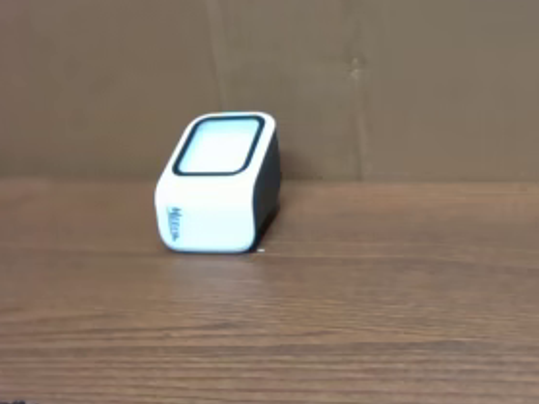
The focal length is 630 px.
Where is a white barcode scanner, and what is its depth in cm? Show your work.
Location: (219, 180)
Endpoints: (157, 183), (281, 183)
Size in the image = 281 − 157 = 124 px
Actual size ≈ 10.9 cm
Depth = focal length × actual size / size in the image = 630 × 10.9 / 124 = 55.4 cm
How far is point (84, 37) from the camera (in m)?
0.673
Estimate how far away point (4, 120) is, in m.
0.754
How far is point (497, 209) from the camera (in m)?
0.561
